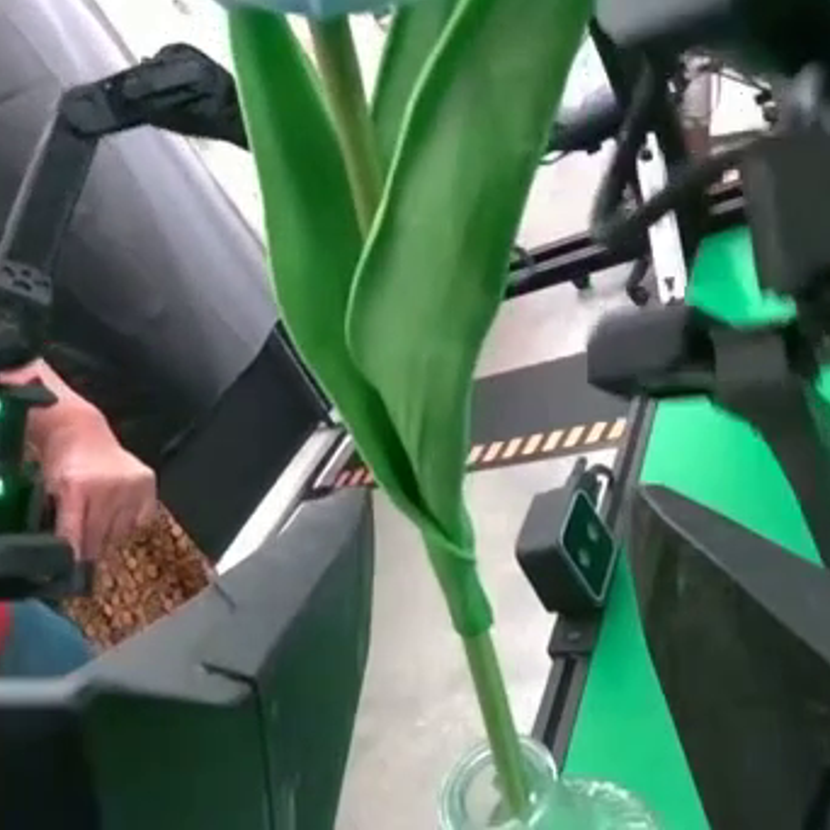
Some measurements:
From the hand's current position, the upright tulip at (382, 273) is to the left.
